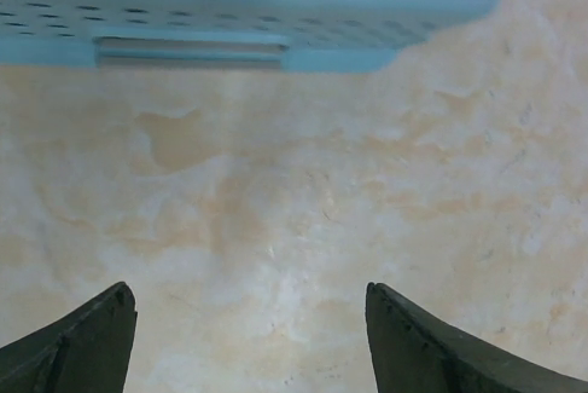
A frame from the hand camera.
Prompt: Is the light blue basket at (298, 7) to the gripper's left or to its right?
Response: right

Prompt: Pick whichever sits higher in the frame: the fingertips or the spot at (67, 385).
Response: the fingertips

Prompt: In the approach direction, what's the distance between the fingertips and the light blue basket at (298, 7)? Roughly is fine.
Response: 7 cm

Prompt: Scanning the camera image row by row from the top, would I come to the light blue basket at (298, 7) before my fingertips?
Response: yes

